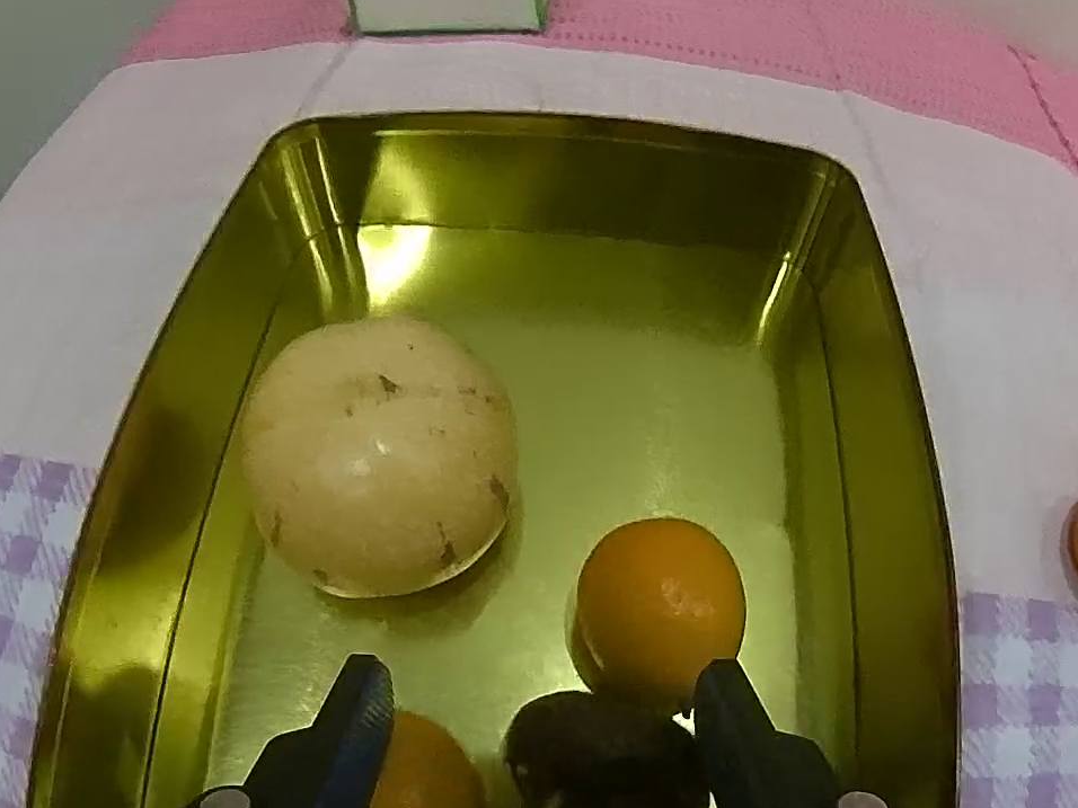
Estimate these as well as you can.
Q: is the large pale round fruit at (378, 455) thinner than 10 centimeters across
Reply YES or NO.
A: YES
Q: How far does the dark brown fruit at (603, 777) sit from the gold tin at (921, 450), in cm? Use a full sentence.
A: The distance of the gold tin from the dark brown fruit at (603, 777) is about 9.5 centimeters.
